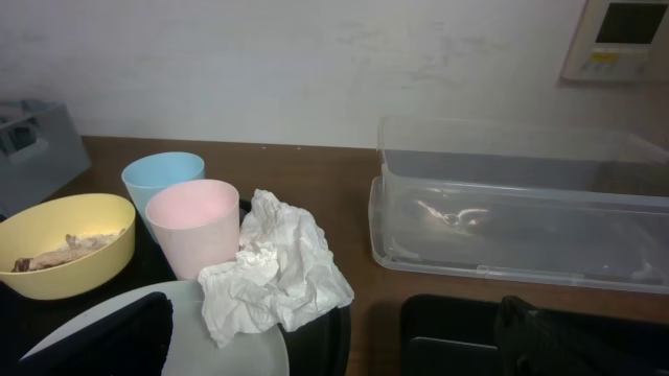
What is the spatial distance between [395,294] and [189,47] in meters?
0.502

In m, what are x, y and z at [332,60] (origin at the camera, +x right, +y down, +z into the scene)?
(0.002, -0.207, 0.554)

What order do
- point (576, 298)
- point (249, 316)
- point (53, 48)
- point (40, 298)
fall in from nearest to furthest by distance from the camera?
1. point (249, 316)
2. point (40, 298)
3. point (576, 298)
4. point (53, 48)

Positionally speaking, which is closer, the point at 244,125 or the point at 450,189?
the point at 450,189

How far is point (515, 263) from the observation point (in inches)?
13.51

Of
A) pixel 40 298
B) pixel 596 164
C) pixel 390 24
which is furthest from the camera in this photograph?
pixel 390 24

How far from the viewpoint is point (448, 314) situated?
26.1 cm

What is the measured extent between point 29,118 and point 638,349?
675 millimetres

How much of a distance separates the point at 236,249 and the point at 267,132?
0.356 metres

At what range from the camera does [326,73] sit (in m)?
0.565

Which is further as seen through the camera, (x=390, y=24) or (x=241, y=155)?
(x=241, y=155)

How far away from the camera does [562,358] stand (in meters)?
0.068

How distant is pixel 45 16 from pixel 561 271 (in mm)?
813

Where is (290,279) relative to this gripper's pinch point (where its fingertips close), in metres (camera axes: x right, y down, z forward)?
(-0.032, 0.038, 0.172)

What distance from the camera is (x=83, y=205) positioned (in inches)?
14.20

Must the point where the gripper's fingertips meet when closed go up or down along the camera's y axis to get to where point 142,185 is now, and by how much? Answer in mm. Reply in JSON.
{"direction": "up", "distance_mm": 36}

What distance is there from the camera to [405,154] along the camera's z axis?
0.475m

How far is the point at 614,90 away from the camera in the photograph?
54.8 centimetres

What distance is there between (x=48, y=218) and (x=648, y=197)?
56.2 centimetres

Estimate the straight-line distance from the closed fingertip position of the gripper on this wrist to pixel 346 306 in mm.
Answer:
197

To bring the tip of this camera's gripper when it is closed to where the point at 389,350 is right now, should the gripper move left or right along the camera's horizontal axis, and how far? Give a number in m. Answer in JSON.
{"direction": "right", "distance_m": 0.046}

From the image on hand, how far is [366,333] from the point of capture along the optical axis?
28.2 cm

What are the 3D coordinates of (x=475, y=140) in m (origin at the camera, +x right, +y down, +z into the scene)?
(0.195, -0.063, 0.458)

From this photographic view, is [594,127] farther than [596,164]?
Yes

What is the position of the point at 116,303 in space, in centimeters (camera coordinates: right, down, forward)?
(-17.5, 9.5, 27.4)

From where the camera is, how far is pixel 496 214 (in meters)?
0.310

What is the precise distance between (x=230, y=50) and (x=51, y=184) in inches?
12.76
